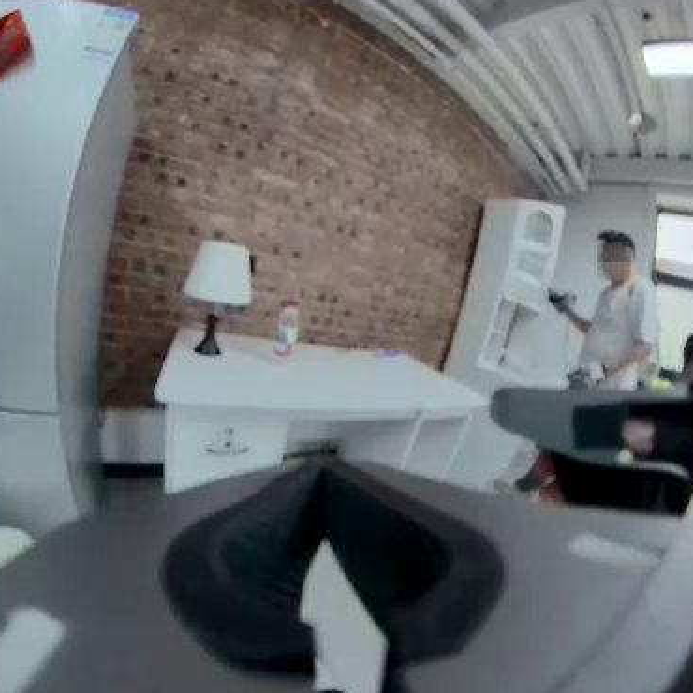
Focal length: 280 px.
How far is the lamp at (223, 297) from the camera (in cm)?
80.6
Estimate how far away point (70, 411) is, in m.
0.555
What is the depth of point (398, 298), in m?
1.631
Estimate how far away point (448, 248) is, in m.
1.753
